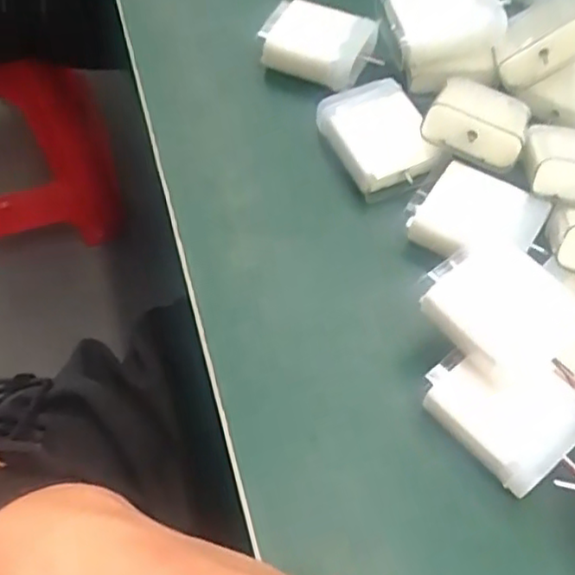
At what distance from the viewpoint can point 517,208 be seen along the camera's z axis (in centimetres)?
28.6

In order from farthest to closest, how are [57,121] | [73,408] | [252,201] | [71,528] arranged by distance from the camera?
[57,121] > [73,408] > [252,201] > [71,528]

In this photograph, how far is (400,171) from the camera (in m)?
0.305

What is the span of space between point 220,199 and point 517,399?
15.2cm

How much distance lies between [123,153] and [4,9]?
0.403 metres

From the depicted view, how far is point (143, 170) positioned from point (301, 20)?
79.3cm

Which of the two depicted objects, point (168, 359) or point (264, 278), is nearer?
point (264, 278)

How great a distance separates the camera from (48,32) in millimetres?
715

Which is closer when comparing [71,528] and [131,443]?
[71,528]

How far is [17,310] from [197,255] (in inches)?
40.12

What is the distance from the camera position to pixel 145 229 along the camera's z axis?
1.177 metres

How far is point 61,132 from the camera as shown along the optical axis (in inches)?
40.42

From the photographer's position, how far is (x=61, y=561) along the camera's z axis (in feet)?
0.651

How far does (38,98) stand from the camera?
954 mm

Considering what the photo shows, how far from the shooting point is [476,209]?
28.6cm

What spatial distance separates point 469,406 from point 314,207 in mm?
115

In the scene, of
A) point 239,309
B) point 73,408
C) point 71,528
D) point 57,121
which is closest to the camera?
point 71,528

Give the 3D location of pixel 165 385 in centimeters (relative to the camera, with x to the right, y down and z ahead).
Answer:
(-7.8, 6.2, 43.9)

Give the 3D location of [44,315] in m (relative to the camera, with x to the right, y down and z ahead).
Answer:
(-0.434, 0.049, 1.222)

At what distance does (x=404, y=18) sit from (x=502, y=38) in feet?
0.157

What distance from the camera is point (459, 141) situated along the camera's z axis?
0.296 meters

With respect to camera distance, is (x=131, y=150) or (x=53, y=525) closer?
(x=53, y=525)

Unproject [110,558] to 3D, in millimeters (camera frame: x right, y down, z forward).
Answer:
(-52, 79, 200)
